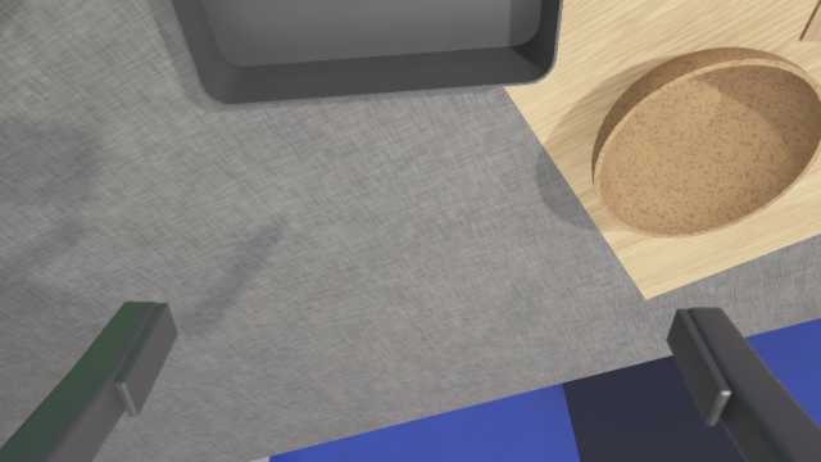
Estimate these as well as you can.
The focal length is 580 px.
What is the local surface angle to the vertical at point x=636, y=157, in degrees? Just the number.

50

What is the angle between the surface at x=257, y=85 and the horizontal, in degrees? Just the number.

90

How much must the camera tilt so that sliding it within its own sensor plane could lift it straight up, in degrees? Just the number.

45

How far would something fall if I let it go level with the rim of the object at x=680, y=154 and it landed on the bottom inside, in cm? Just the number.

6.1

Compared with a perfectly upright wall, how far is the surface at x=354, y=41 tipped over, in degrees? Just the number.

90

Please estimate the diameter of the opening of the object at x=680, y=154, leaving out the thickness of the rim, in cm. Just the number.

14.3

